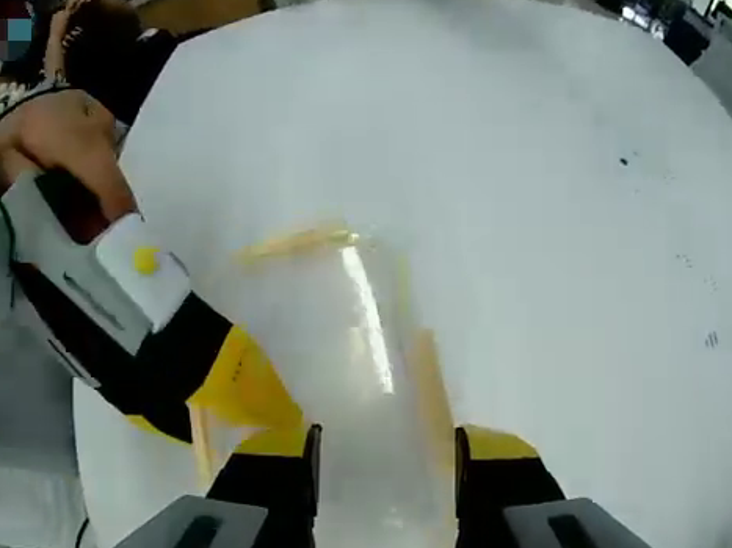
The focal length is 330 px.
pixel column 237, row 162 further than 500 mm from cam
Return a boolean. false
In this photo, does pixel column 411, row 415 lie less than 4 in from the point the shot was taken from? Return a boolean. false
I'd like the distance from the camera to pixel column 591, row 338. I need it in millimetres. It's about 202 mm away.
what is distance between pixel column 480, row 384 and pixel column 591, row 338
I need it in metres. roughly 0.096 m
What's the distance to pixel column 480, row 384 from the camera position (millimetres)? Depth: 199 mm.
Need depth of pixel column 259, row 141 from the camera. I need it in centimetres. About 30.3 cm.
